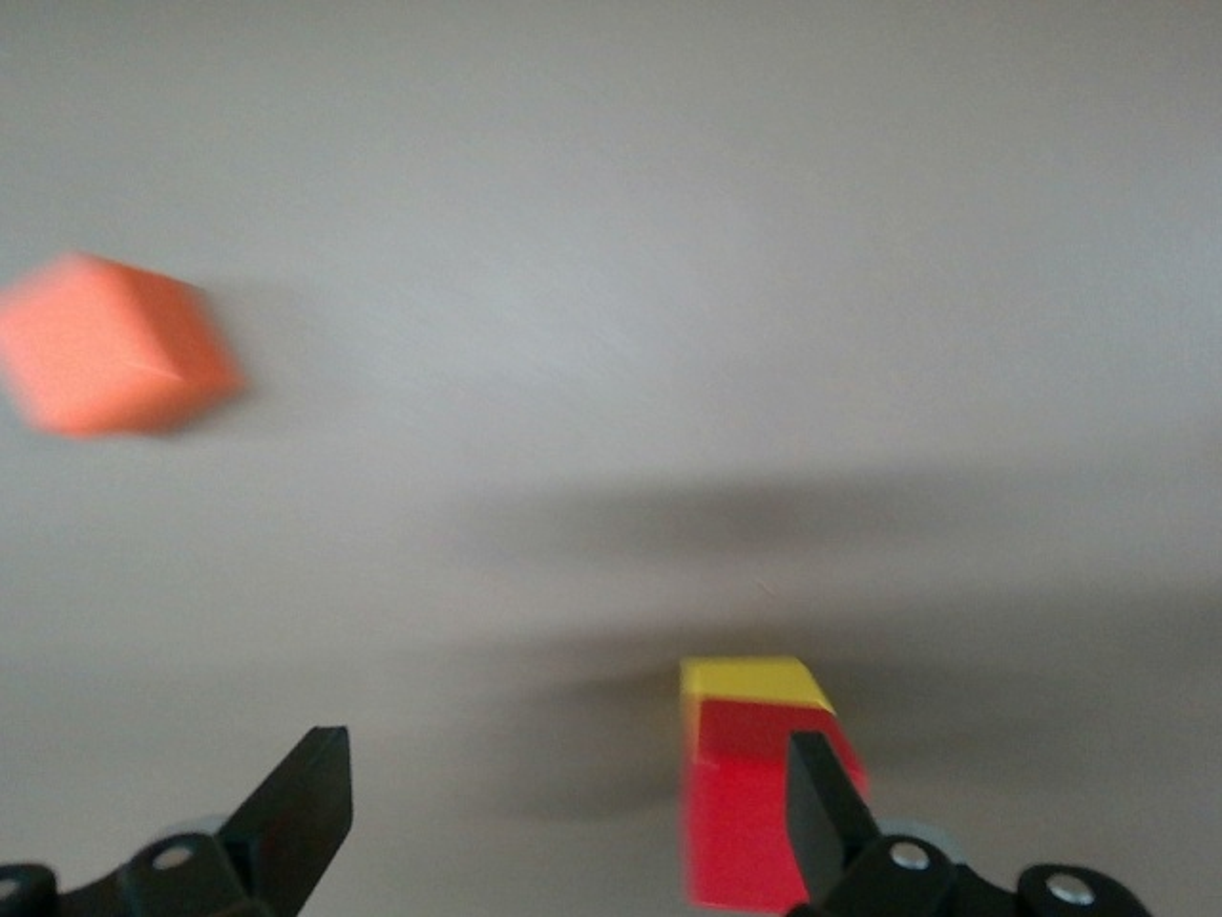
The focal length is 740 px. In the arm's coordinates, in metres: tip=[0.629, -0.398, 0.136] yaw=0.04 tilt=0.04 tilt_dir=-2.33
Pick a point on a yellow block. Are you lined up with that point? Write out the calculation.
Yellow block: pixel (766, 679)
Going straight down, the gripper lands at: (602, 575)
Gap right in the image ≈ 0.065 m
Gap up in the image ≈ -0.037 m
Image right, in the arm's axes = (cos(yaw), sin(yaw)) = (cos(0.04), sin(0.04)) = (0.999, 0.040)
Image up, in the arm's axes = (-sin(yaw), cos(yaw)) = (-0.040, 0.999)
Move = gap right · image right + gap up · image up = 0.065 · (0.999, 0.040) + (-0.037) · (-0.040, 0.999) = (0.066, -0.034) m
Goal = tip + move = (0.629, -0.398) + (0.066, -0.034) = (0.695, -0.432) m
Length of the move = √(0.066² + (-0.034)²) = 0.074 m
Lined up (within 0.02 m)? 0.074 ≥ 0.02, so no
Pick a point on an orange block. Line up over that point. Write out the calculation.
Orange block: pixel (111, 348)
Going straight down, the gripper lands at: (602, 575)
Gap right in the image ≈ -0.171 m
Gap up in the image ≈ 0.094 m
Image right, in the arm's axes = (cos(yaw), sin(yaw)) = (cos(0.04), sin(0.04)) = (0.999, 0.040)
Image up, in the arm's axes = (-sin(yaw), cos(yaw)) = (-0.040, 0.999)
Move = gap right · image right + gap up · image up = -0.171 · (0.999, 0.040) + 0.094 · (-0.040, 0.999) = (-0.175, 0.087) m
Goal = tip + move = (0.629, -0.398) + (-0.175, 0.087) = (0.454, -0.311) m
Length of the move = √((-0.175)² + 0.087²) = 0.195 m
Lined up already (within 0.02 m)? 0.195 ≥ 0.02, so no
